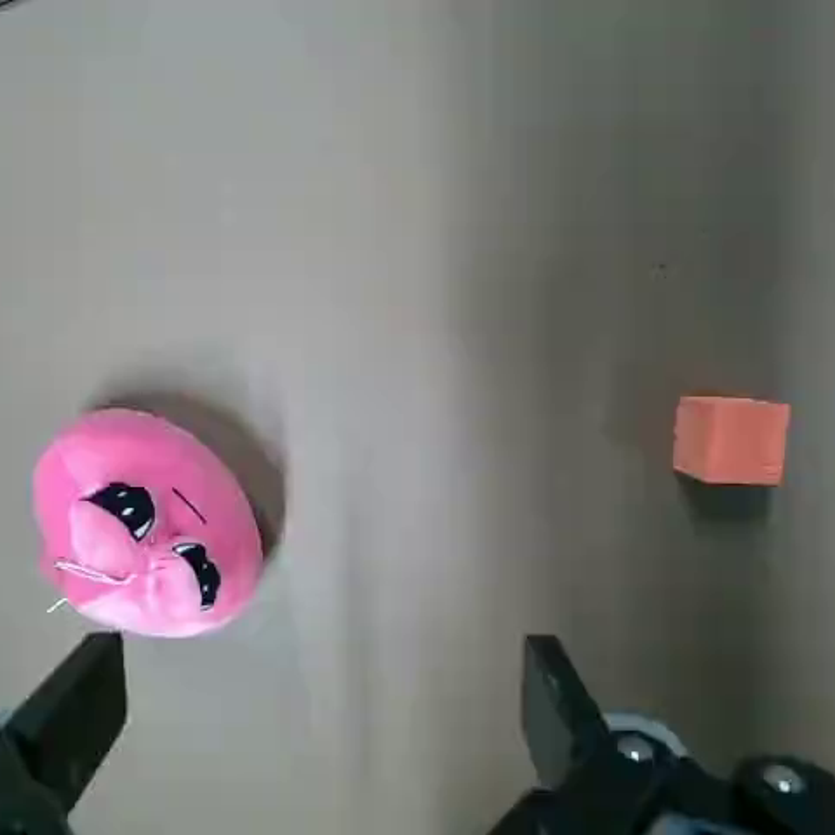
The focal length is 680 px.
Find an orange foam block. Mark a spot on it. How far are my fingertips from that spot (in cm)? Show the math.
Where the fingertips would meet: pixel (327, 646), depth ≈ 15.6 cm
Orange foam block: pixel (729, 439), depth ≈ 52.3 cm
Forward = object depth - fingertip depth = 52.3 - 15.6 = 36.7 cm
Right of the fingertips ≈ 29.4 cm
Down from the fingertips ≈ -4.1 cm
Total distance = √(forward² + right² + down²) = √(36.7² + 29.4² + (-4.1)²) = 47.2 cm
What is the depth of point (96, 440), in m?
0.486
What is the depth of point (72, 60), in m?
0.535
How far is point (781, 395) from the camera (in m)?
0.571
